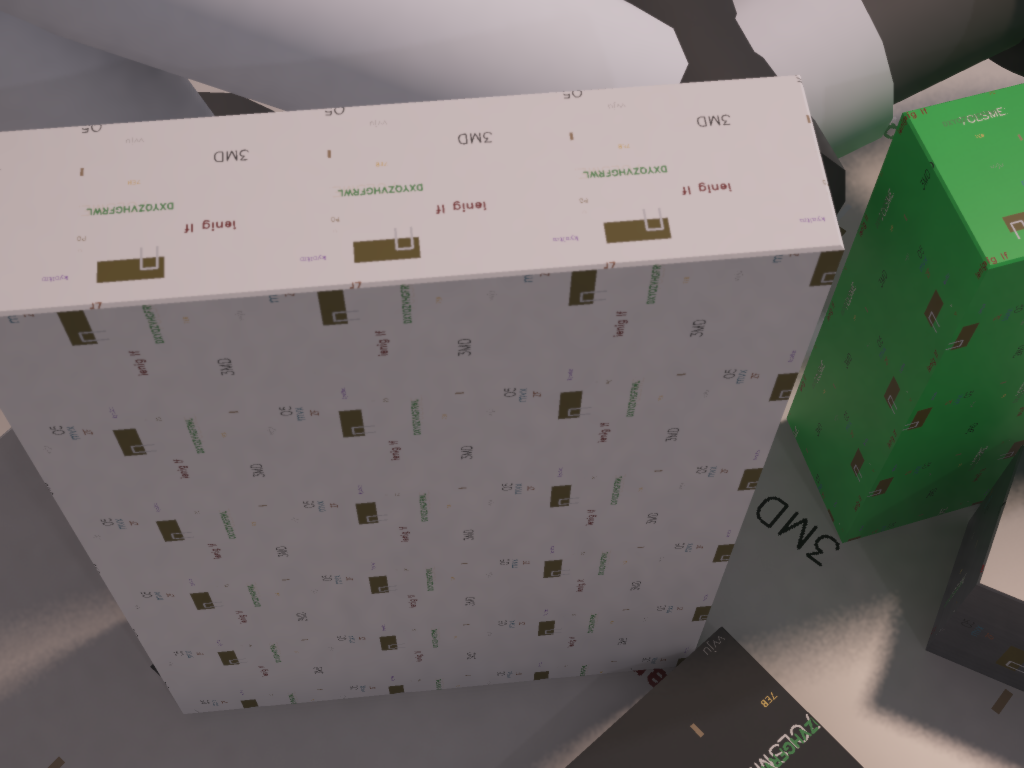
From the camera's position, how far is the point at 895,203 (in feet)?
1.58

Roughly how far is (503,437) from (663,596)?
14.3cm

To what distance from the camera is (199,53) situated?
39.3 cm

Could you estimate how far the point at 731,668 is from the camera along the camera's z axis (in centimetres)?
56.4

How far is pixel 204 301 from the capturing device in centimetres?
32.5

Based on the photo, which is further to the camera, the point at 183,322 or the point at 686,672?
the point at 686,672

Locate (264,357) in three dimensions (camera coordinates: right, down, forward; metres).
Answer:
(-0.057, -0.006, 0.348)

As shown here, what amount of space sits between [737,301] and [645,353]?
2.9cm

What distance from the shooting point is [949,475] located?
58.0cm

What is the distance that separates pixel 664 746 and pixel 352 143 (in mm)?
293

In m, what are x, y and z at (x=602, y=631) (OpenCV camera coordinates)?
(0.033, 0.089, 0.540)

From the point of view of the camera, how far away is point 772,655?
589 mm

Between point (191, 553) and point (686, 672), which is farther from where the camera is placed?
point (686, 672)

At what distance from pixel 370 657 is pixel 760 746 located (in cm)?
14.6

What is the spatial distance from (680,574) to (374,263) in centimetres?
21.0

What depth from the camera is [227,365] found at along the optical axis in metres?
0.35

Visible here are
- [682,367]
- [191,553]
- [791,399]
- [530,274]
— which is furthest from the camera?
[791,399]

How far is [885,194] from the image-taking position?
1.603ft

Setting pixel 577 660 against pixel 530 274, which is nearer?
pixel 530 274

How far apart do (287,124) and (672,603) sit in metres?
0.25

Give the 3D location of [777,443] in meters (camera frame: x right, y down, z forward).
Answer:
(0.112, 0.025, 0.634)

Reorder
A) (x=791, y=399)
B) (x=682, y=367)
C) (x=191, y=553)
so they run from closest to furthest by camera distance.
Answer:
(x=682, y=367) < (x=191, y=553) < (x=791, y=399)

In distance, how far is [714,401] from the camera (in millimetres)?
391
